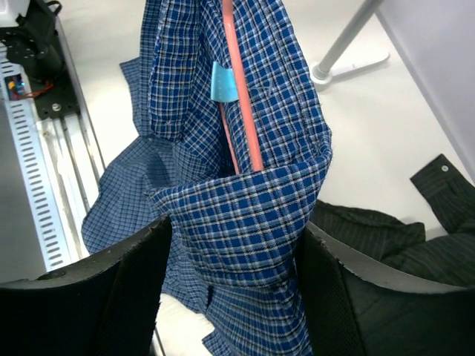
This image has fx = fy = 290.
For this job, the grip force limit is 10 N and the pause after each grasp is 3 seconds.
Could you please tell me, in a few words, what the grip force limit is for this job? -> 10 N
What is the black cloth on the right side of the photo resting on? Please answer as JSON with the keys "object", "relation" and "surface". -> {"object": "black cloth", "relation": "on", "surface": "white tabletop"}
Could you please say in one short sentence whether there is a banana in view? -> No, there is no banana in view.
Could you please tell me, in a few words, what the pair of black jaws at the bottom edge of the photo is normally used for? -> Gripping and holding objects
